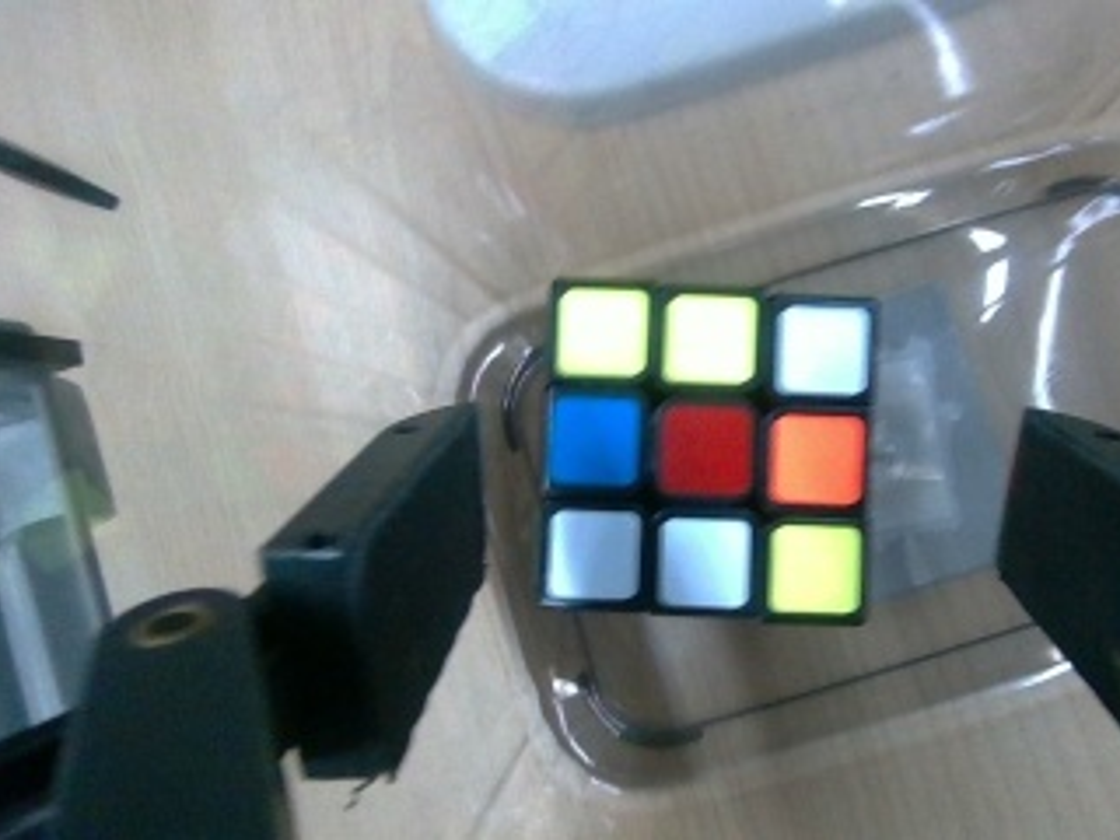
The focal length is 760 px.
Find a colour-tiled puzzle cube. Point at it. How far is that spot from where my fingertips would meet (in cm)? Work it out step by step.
Where the fingertips would meet: at (727, 463), depth ~ 11.2 cm
Colour-tiled puzzle cube: at (712, 383), depth ~ 12.9 cm
Ahead = object depth - fingertip depth = 12.9 - 11.2 = 1.7 cm
Right of the fingertips ~ -0.1 cm
Down from the fingertips ~ -1.3 cm
Total distance = sqrt(ahead**2 + right**2 + down**2) = sqrt(1.7**2 + (-0.1)**2 + (-1.3)**2) = 2.1 cm
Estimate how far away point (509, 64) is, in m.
0.194
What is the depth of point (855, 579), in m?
0.127
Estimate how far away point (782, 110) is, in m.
0.193
